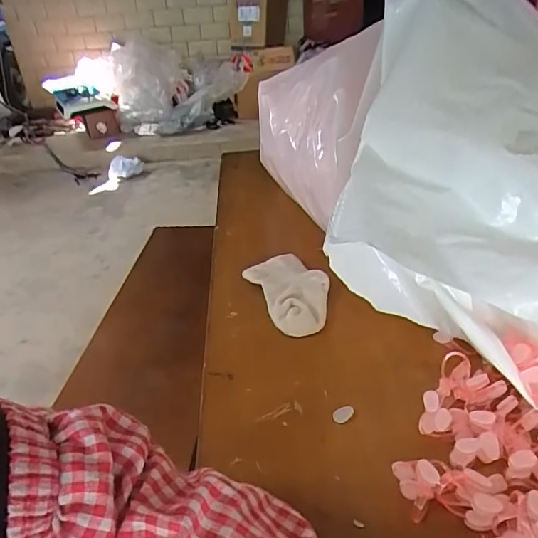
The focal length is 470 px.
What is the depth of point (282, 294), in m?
0.48
